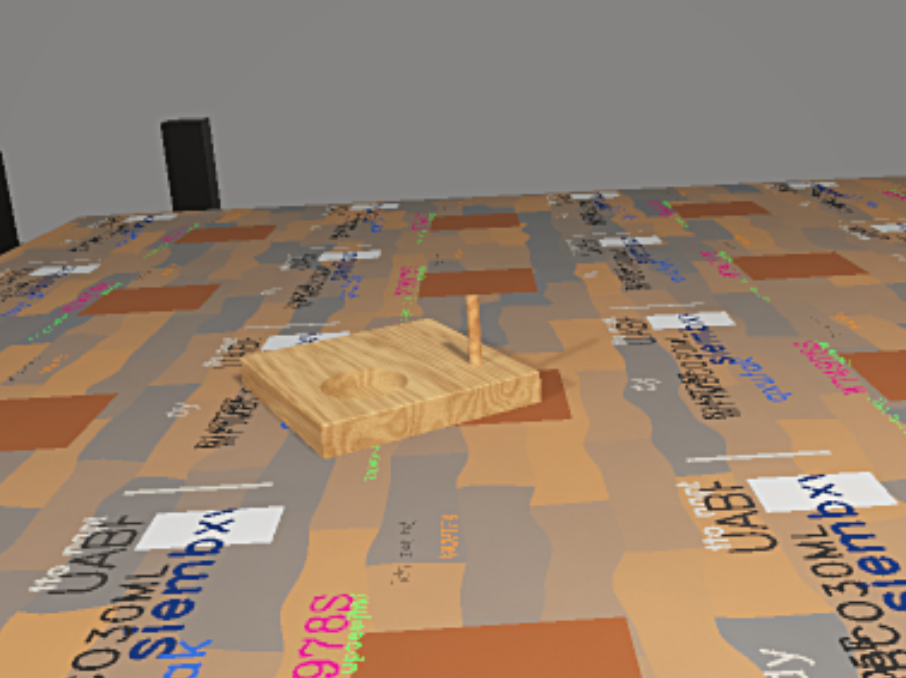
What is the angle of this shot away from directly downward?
73°

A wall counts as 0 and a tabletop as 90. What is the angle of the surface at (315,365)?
90°

